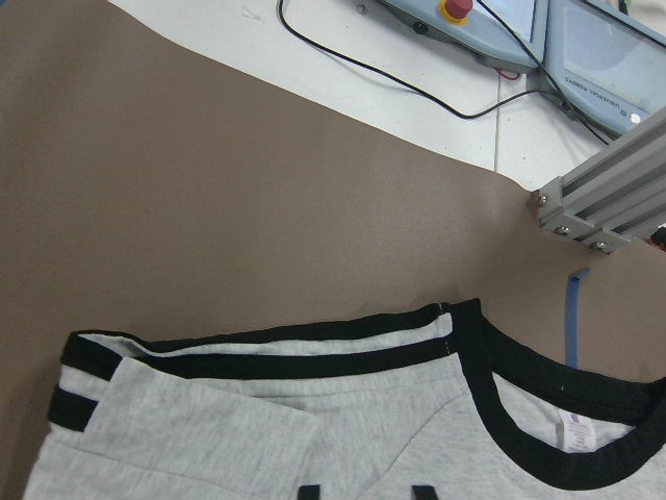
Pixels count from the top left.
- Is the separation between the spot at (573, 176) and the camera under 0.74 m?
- yep
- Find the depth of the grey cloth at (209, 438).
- 0.224 m
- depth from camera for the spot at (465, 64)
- 0.567 m
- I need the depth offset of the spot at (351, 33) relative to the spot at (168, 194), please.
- 0.255 m
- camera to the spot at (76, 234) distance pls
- 0.240 m
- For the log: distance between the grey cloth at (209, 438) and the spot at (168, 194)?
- 0.129 m
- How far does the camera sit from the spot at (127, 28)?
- 0.295 m
